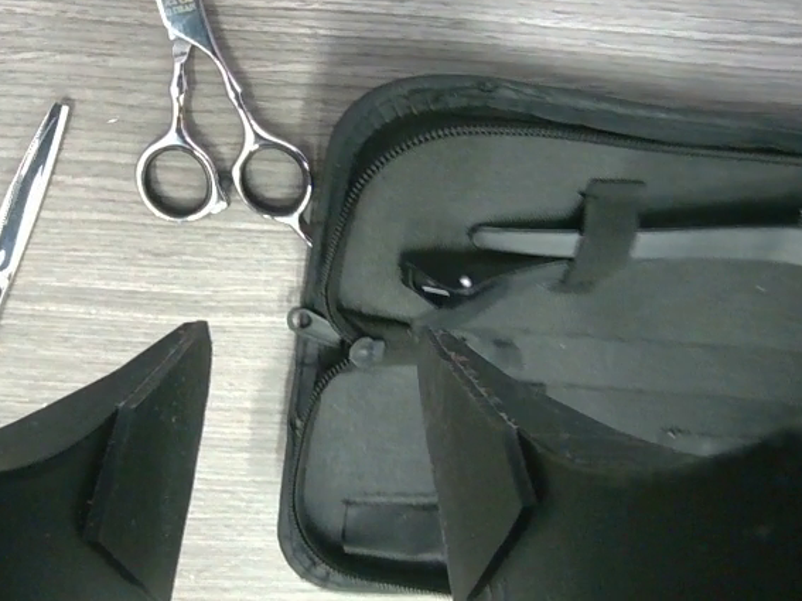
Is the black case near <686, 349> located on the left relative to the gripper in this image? no
